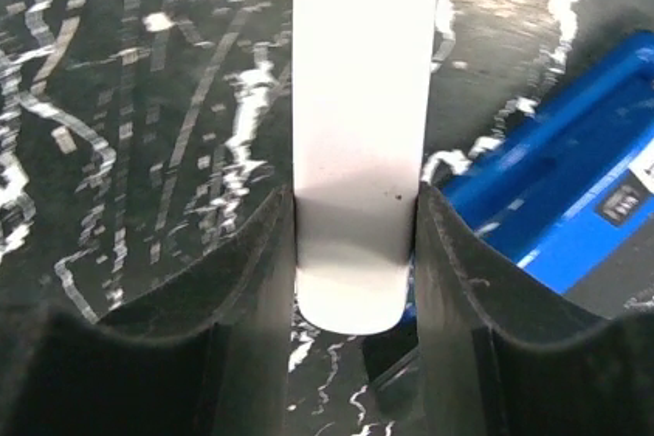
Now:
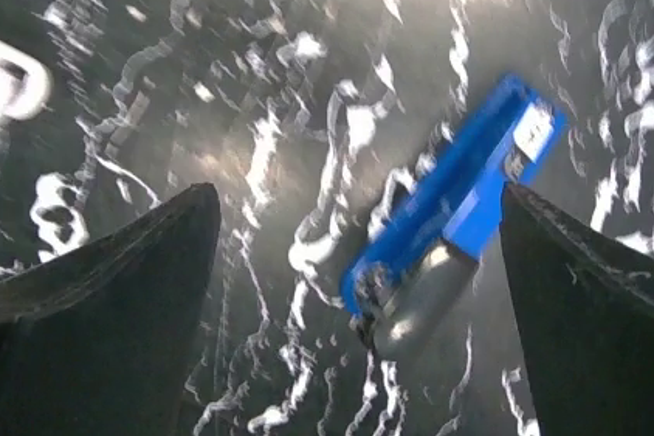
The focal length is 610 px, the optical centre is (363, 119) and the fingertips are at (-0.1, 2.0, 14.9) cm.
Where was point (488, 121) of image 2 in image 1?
[597, 103]
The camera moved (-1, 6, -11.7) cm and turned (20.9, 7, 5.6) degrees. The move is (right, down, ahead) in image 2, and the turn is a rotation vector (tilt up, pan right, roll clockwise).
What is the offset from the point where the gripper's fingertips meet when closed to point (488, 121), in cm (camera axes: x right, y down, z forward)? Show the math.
Same point in image 1: (597, 103)
Lens distortion: small
With the camera's turn undone = (597, 103) rotated by (-20.9, -7, -5.6) degrees = (532, 309)
Disparity in y = 309 − 121 = 188 px
Pixels from centre = 309 − 119 = 190 px
Depth = (focal length × move down − pixels from centre × move ahead) / disparity = (610 × 6 − 190 × (-11.7)) / 188 = (3660 − (-2223)) / 188 = 5883 / 188 = 31.3 cm
Right of the camera = (x − centre x) × depth / focal length = (488 − 363) × 31.3 / 610 = 6.4 cm
Down from the camera = (y − centre y) × depth / focal length = (121 − 119) × 31.3 / 610 = 0.1 cm
Offset = (right, down, depth) − fingertips = (6.4, 0.1, 31.3) − (-0.1, 2.0, 14.9) = (6.5, -1.9, 16.4) cm
Between the fingers? no
